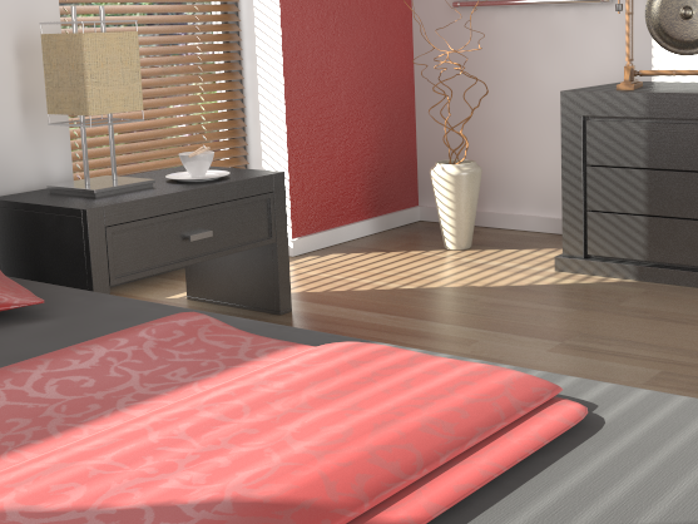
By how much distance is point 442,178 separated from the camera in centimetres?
402

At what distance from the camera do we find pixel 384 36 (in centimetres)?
445

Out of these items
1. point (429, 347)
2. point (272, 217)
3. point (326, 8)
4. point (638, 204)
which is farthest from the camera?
point (326, 8)

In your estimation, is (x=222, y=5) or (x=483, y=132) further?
(x=483, y=132)

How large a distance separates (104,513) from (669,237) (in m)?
2.59

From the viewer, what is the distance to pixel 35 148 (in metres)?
3.15

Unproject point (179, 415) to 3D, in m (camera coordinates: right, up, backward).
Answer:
(-0.22, -0.20, -1.48)

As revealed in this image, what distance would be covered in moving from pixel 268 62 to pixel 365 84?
19.2 inches

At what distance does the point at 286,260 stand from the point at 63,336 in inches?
51.3

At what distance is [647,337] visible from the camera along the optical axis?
2912 millimetres

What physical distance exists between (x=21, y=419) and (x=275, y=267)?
5.80ft

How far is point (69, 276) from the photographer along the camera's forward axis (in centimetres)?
285

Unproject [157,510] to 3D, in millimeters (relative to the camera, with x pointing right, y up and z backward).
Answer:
(-197, -257, -1198)

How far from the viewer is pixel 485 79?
174 inches

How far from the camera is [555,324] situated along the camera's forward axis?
10.1ft

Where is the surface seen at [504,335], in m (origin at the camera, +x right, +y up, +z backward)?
(0.42, -0.20, -3.01)

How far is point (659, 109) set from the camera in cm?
337

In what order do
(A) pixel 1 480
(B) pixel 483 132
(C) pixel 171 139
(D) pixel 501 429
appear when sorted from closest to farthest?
(A) pixel 1 480 → (D) pixel 501 429 → (C) pixel 171 139 → (B) pixel 483 132

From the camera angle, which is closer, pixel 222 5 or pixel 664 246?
pixel 664 246

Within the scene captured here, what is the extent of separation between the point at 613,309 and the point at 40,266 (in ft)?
5.19

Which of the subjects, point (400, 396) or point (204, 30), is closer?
point (400, 396)

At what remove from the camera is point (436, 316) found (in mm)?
3234

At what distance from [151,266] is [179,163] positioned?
1.04m
